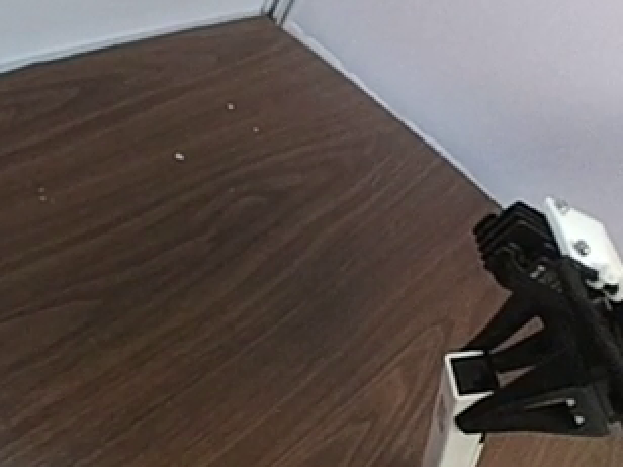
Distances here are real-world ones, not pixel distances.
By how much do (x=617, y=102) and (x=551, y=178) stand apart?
0.421 feet

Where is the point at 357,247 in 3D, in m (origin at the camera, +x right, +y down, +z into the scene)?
(0.040, 0.012, 0.604)

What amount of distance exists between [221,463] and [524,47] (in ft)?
1.963

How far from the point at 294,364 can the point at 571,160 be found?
47.9 cm

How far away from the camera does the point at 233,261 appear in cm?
52.0

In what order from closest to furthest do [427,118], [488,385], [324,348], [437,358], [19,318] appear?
[488,385] → [19,318] → [324,348] → [437,358] → [427,118]

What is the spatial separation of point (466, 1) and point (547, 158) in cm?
21.1

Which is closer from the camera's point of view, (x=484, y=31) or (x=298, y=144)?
(x=298, y=144)

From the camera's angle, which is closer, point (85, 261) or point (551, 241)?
point (551, 241)

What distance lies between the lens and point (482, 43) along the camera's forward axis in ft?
2.593

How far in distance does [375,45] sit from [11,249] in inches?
23.04

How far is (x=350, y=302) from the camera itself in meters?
0.549

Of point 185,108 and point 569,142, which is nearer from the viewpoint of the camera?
point 185,108

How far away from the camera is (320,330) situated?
51.1 centimetres

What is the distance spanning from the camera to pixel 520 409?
1.050ft

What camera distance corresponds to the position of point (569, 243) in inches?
10.38

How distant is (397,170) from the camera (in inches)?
28.63

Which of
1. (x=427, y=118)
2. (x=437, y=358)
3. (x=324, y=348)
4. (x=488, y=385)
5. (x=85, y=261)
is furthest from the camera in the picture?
(x=427, y=118)

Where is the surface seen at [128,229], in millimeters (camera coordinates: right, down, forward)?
(-135, -3, 492)

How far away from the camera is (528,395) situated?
1.022 ft

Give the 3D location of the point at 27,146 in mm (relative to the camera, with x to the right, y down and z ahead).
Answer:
(-223, -69, 501)

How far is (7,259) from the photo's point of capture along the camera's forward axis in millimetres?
421

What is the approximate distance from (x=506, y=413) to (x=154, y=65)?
0.495 metres
